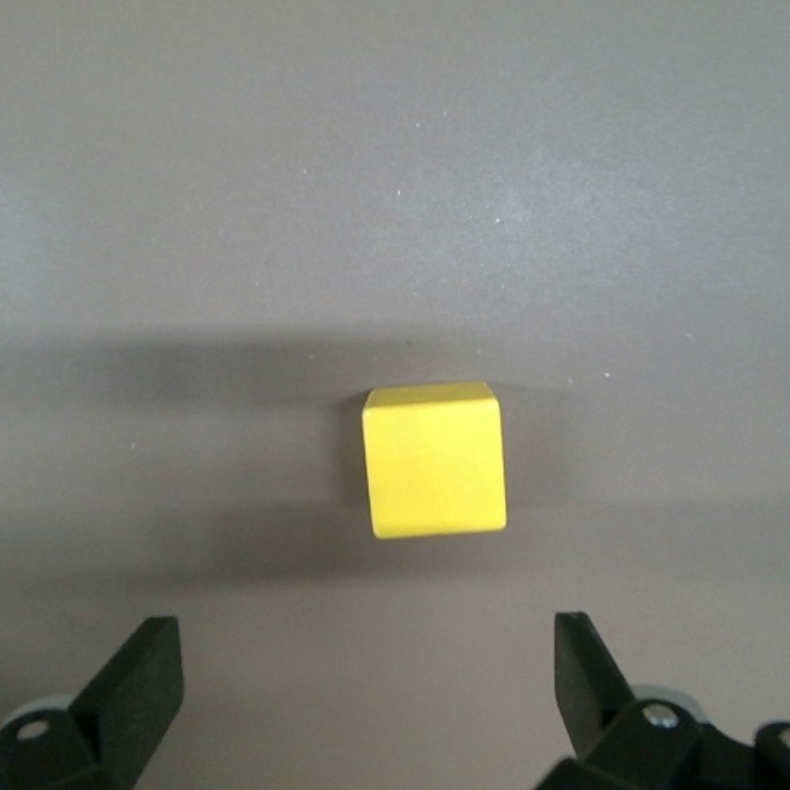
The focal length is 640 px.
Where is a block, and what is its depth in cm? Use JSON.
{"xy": [435, 458], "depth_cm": 22.6}
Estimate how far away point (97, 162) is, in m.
0.26
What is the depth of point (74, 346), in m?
0.27
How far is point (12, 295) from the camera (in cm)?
26.7
